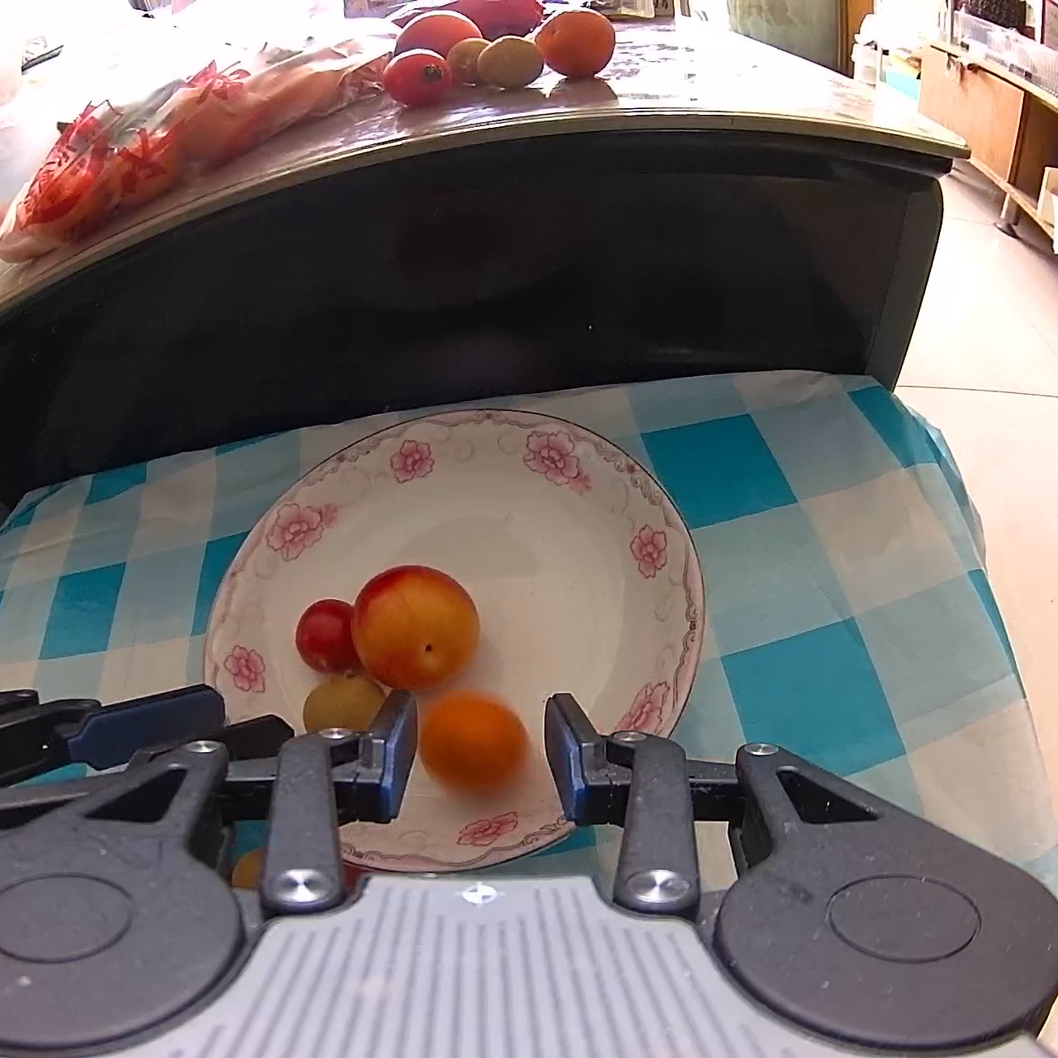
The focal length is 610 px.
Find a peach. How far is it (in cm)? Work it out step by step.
Pixel: (416, 630)
Edges: (351, 628), (478, 628)
Size in pixels = 478 - 351 = 127 px
True size ~ 4.3 cm
Distance = focal length * true size / size in pixels = 610 * 4.3 / 127 = 20.7 cm
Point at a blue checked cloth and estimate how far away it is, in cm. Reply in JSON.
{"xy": [859, 648], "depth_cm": 18.7}
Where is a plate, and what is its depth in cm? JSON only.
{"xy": [570, 548], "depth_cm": 23.2}
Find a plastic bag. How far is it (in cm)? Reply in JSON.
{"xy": [168, 108], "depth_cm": 19.0}
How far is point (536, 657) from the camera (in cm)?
21.4
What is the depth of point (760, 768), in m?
0.081
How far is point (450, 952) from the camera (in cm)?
4.8
